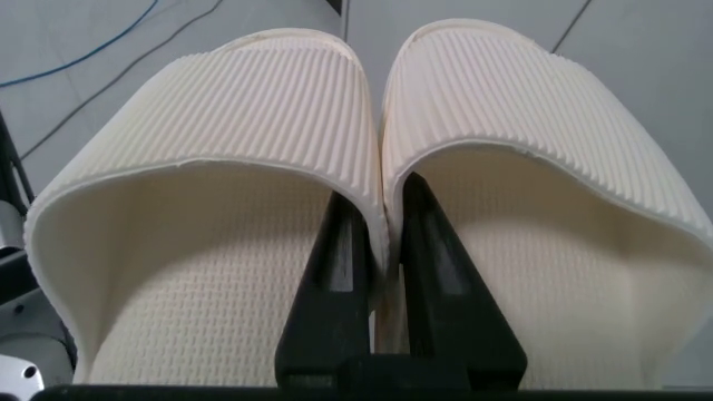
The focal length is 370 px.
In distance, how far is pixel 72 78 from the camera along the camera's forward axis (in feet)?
2.969

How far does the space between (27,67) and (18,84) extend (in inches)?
2.13

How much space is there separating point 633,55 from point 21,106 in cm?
118.5

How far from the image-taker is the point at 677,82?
0.224 metres

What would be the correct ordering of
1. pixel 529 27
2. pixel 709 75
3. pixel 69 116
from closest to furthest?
pixel 709 75 → pixel 529 27 → pixel 69 116

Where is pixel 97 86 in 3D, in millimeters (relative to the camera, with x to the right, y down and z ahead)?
(-640, -282, 893)

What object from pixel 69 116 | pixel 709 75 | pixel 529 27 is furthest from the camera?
pixel 69 116

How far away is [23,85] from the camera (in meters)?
0.899

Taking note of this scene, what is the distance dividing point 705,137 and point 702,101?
0.076 feet

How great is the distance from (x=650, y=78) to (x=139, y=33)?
111.7 cm

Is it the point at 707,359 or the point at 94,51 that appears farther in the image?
the point at 94,51

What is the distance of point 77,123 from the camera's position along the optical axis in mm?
853

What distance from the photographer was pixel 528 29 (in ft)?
0.961

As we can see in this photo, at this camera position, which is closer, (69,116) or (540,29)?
(540,29)

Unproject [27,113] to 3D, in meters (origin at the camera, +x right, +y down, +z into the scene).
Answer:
(-0.788, -0.208, 0.864)

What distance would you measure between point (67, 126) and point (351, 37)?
754mm

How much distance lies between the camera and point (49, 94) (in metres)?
0.887

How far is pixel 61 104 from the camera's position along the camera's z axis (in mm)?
874

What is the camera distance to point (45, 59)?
36.70 inches

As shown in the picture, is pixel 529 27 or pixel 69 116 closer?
pixel 529 27

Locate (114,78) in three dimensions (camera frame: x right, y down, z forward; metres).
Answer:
(-0.604, -0.304, 0.903)

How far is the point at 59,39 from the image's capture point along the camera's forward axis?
96.0 centimetres
